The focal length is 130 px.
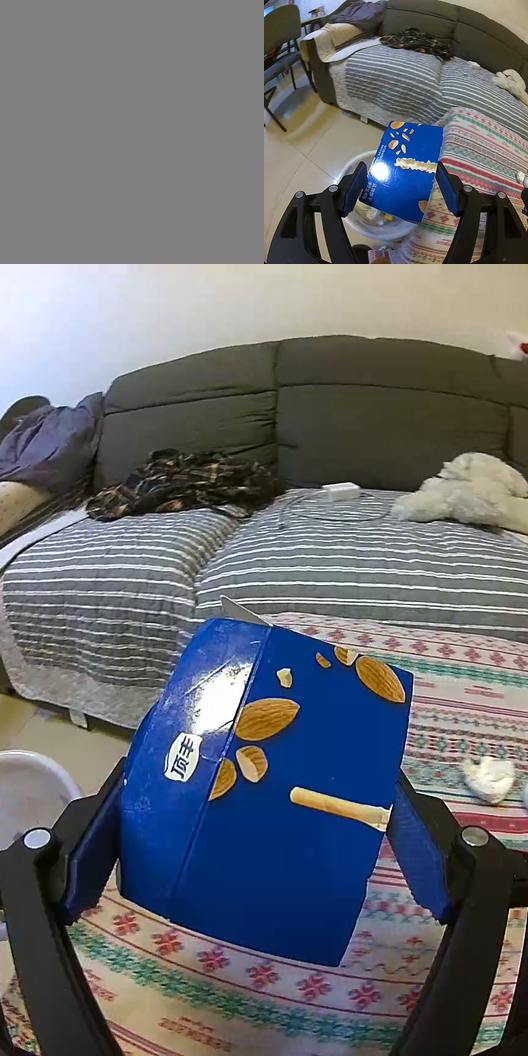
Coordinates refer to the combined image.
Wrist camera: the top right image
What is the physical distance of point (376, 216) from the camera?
27.1cm

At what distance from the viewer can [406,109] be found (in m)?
0.502

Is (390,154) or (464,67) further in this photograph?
(464,67)

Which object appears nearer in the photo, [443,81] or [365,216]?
[365,216]

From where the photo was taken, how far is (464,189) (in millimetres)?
67

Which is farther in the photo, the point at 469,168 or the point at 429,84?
the point at 429,84

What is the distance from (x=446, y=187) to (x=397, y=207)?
4.1 cm

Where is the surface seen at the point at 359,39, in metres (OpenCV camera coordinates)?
(-0.245, -0.594, 0.625)

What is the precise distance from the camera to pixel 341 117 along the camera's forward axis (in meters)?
0.738

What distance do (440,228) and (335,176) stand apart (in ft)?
1.675

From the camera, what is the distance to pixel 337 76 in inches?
20.67

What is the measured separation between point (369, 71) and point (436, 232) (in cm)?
54.5

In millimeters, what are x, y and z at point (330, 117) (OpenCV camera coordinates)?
(-429, -90, 733)

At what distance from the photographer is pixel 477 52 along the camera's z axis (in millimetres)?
571

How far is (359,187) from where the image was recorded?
87 mm

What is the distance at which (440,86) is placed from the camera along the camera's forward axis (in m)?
0.419

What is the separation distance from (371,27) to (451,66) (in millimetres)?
603

